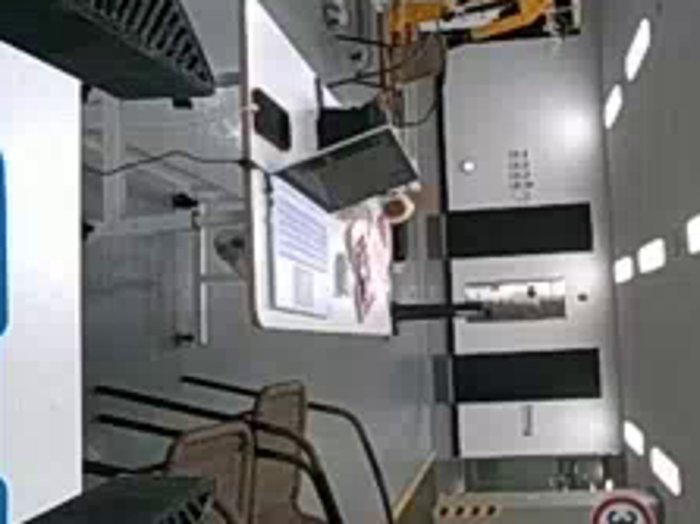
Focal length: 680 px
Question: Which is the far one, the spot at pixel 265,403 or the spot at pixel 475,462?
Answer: spot at pixel 475,462

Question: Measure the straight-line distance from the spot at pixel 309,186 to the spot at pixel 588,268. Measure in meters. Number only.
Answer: 6.82

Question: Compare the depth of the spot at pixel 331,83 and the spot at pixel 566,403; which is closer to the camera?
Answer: spot at pixel 331,83

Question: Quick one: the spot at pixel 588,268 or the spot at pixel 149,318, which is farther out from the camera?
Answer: spot at pixel 588,268

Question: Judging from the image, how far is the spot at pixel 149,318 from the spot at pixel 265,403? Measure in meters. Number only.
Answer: 0.55

